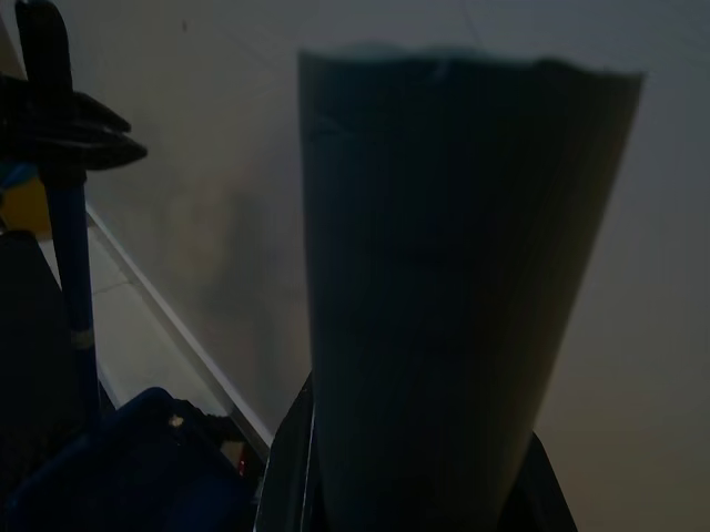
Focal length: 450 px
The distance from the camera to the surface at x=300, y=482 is 6.5 centimetres.
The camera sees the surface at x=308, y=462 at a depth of 6.8 centimetres.
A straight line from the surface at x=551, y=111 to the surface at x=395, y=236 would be 2.1 centimetres long.
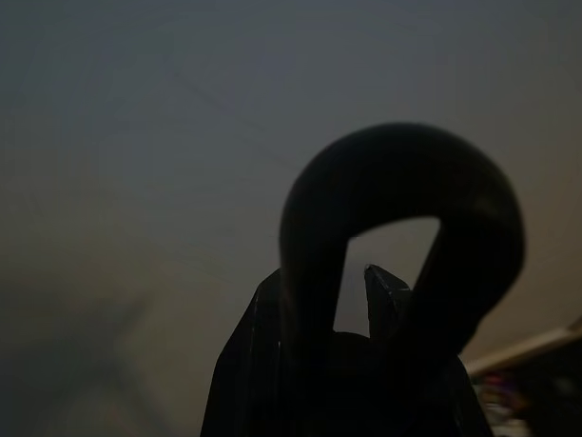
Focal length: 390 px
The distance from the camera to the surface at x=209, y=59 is 20.1 centimetres.
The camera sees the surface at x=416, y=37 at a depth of 22.6 centimetres.
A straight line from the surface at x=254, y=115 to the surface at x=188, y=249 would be 11.1 centimetres long.
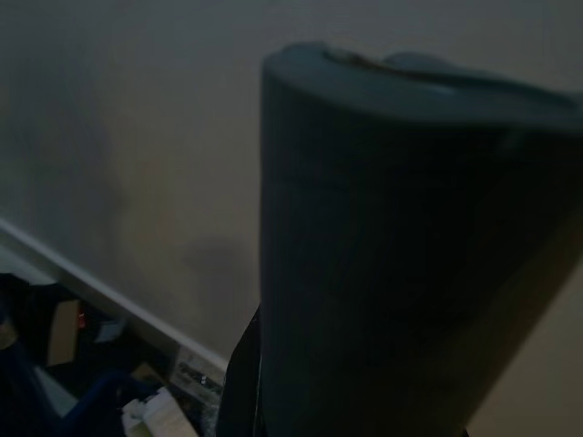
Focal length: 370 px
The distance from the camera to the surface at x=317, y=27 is 26.6 centimetres.
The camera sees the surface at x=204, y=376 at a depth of 63.5 centimetres.
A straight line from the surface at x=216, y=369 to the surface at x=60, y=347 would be 28.7 centimetres long.
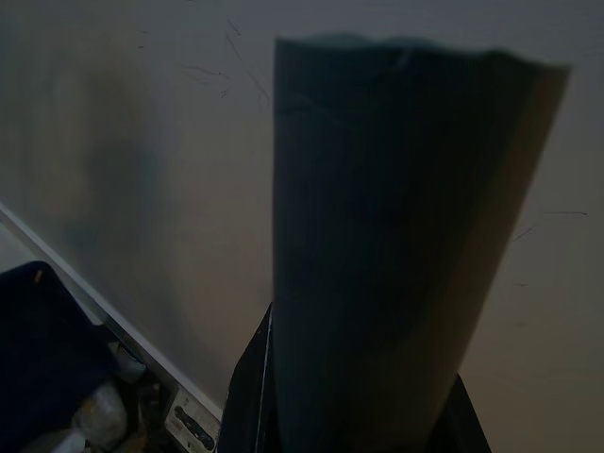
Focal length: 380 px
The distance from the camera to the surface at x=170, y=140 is 39.1 centimetres.
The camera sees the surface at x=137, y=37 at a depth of 36.0 centimetres.
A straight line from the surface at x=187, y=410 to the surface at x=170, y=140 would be 50.3 centimetres long.
